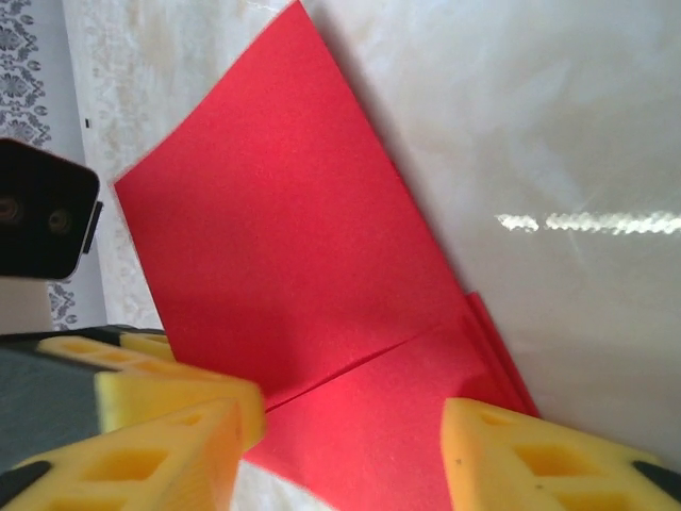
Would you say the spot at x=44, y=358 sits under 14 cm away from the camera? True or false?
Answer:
true
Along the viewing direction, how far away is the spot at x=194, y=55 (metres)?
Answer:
0.206 m
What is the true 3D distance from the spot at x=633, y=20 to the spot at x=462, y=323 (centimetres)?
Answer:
6.2 cm
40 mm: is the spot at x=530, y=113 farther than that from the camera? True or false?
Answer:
true
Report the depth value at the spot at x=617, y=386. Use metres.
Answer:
0.073 m
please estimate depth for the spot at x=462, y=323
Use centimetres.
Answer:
9.4 cm
